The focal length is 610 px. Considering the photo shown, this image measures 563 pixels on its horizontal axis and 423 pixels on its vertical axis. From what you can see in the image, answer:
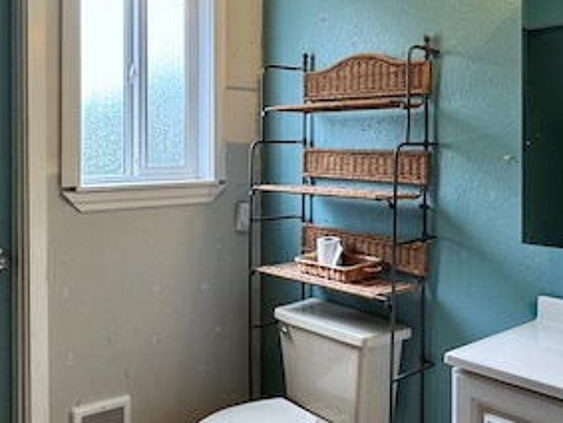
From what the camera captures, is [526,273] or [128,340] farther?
[128,340]

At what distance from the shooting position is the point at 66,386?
7.30ft

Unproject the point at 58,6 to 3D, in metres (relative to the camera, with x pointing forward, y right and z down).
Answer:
(2.07, -0.77, -0.72)

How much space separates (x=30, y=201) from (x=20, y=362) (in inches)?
21.7

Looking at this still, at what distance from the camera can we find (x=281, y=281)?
8.67 feet

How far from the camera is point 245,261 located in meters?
2.68

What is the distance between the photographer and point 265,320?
2.74 metres

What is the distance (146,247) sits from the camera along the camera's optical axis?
2.37m

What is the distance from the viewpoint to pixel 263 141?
8.55 feet

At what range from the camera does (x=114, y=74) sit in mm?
2311

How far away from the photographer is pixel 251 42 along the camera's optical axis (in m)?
2.59

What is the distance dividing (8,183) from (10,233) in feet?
0.56

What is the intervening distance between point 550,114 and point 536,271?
45cm

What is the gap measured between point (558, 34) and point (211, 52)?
1355mm

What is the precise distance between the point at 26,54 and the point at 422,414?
1.78 metres

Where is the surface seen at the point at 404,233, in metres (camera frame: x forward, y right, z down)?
(2.09, 0.43, 0.07)

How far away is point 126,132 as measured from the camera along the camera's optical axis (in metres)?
2.37

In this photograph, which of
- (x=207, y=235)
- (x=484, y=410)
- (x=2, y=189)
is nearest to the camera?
(x=484, y=410)

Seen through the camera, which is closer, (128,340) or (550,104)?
(550,104)

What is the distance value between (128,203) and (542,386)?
1547 mm

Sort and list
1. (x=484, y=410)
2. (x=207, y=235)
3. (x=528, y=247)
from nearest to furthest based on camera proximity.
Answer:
(x=484, y=410), (x=528, y=247), (x=207, y=235)

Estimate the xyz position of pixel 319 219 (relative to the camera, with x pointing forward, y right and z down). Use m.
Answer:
(2.41, 0.15, 0.02)

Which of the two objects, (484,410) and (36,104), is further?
(36,104)
